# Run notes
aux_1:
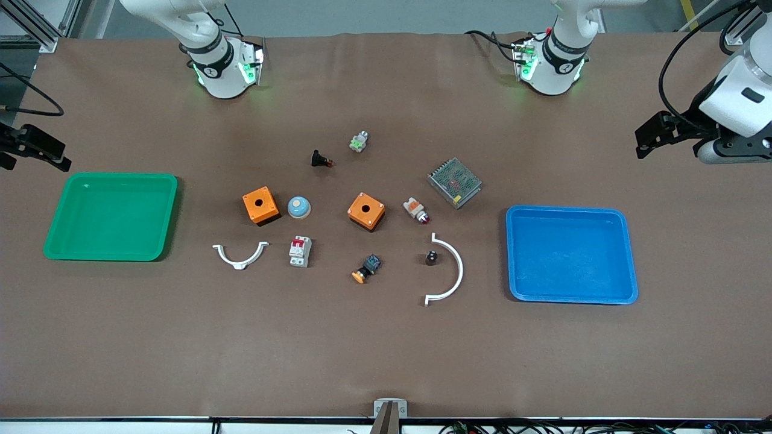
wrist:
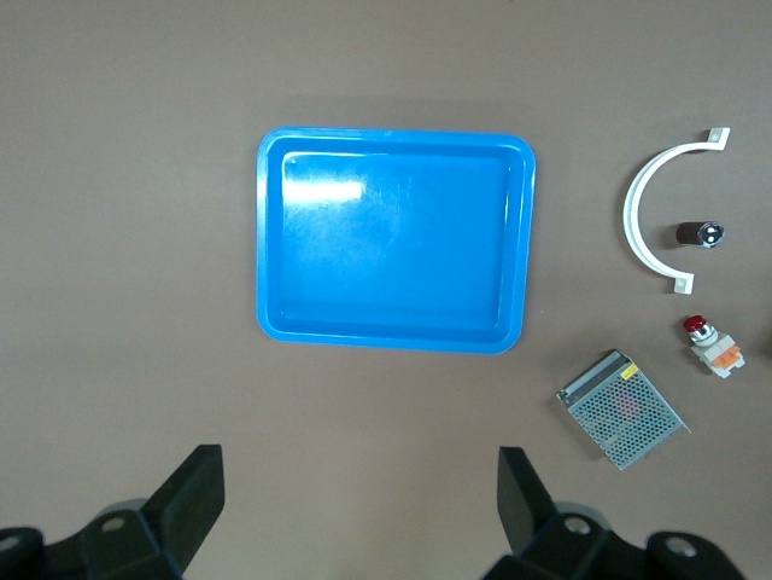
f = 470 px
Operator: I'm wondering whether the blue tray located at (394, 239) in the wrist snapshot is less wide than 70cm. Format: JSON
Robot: {"result": true}
